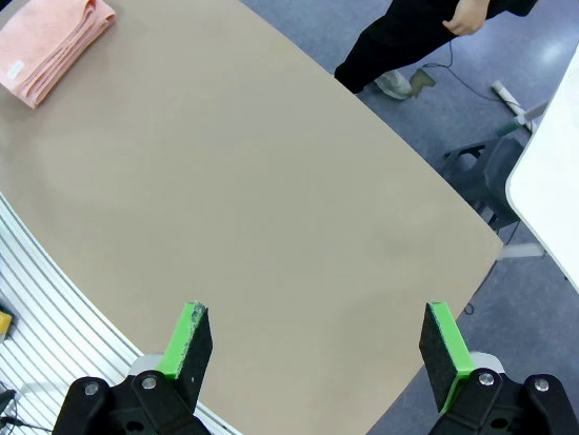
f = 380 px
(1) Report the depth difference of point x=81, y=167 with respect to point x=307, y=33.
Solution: -1056 mm
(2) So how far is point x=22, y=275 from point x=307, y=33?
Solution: 1554 mm
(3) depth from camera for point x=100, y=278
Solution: 594 mm
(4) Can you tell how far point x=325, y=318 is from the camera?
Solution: 638 mm
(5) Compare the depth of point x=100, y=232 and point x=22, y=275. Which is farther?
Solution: point x=22, y=275
